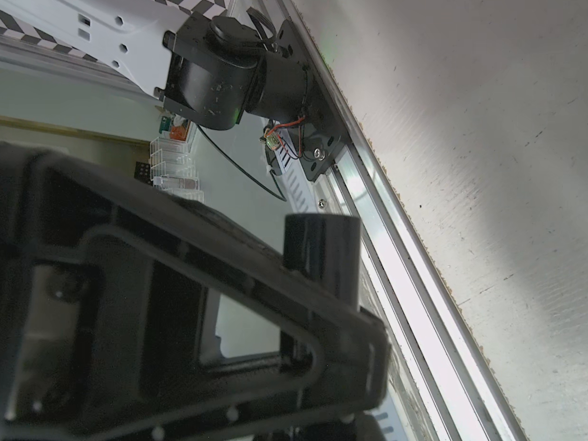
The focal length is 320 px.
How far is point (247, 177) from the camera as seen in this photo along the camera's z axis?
49.1 cm

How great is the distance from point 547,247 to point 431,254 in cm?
7.4

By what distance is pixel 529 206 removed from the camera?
0.640 ft

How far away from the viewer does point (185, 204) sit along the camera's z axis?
0.074m

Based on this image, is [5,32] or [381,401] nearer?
[381,401]

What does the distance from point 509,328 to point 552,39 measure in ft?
0.544

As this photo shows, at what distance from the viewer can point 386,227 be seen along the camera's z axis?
0.281 m

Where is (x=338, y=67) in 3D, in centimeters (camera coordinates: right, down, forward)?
(4.7, -14.7, 34.3)

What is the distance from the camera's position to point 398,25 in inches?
11.22

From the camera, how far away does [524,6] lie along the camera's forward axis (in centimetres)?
20.8

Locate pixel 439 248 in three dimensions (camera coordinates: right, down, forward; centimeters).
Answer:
(11.2, 2.1, 24.0)

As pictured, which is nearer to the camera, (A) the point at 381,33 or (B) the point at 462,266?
(B) the point at 462,266

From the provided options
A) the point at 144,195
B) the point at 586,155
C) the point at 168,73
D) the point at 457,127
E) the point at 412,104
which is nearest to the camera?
the point at 144,195

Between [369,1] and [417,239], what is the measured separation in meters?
0.215

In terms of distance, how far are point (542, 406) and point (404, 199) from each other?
0.522 ft

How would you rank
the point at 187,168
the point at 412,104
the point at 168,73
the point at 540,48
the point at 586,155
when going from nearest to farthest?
the point at 586,155, the point at 540,48, the point at 412,104, the point at 168,73, the point at 187,168

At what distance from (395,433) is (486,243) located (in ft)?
0.556

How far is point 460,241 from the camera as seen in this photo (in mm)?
228

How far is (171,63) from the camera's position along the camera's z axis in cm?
29.1

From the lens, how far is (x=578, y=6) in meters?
0.185

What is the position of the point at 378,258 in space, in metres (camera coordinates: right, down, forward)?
(0.078, 0.033, 0.288)

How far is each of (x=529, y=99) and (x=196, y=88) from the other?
25.5cm

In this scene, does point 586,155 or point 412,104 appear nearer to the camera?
point 586,155
